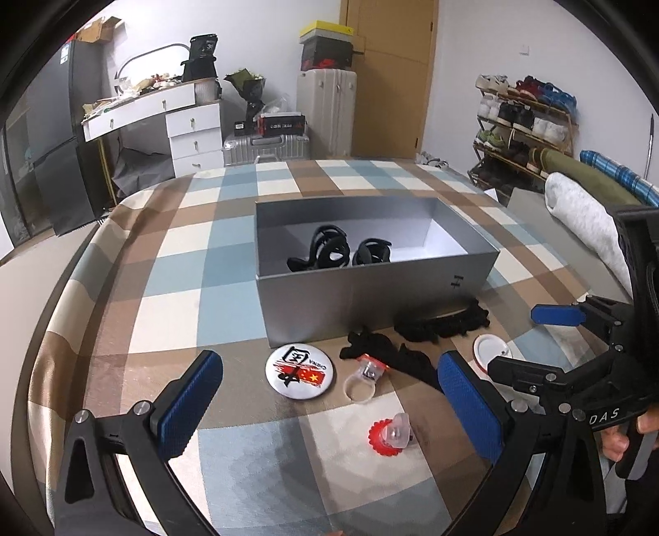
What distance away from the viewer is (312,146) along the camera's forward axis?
4.666ft

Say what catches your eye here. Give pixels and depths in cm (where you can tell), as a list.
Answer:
- red stone [365,377]: 14.3 cm
- shoe rack [523,120]
- open grey box [371,289]: 15.4 cm
- face-down white badge [490,351]: 17.3 cm
- checked tablecloth [198,264]: 23.2 cm
- printed round badge [300,370]: 15.2 cm

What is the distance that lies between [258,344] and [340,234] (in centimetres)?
10.3

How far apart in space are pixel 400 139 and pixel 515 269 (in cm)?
222.3

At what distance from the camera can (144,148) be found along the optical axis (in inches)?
54.28

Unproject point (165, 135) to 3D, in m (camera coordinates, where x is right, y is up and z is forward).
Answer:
(-1.250, 1.114, 1.389)

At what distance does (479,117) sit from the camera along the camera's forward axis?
3.787 feet

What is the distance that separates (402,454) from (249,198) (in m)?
0.360

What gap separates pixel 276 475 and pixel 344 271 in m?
0.122

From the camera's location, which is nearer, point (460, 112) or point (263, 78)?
point (263, 78)

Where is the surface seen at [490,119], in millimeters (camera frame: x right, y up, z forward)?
(967, 977, 1061)

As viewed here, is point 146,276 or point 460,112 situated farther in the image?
point 460,112

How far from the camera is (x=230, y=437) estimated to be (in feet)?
0.394

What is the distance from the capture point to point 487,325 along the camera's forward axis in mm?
193

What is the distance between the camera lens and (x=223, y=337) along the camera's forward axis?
17.3 cm

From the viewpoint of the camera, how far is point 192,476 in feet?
0.318

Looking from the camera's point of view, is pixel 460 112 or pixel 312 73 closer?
pixel 312 73

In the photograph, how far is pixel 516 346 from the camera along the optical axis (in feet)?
0.582
